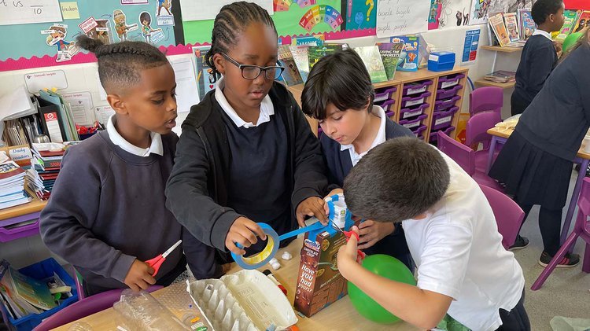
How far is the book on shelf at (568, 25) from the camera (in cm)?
410.5
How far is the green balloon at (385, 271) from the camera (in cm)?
95.0
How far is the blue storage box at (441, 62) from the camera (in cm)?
327.3
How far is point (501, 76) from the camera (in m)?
4.090
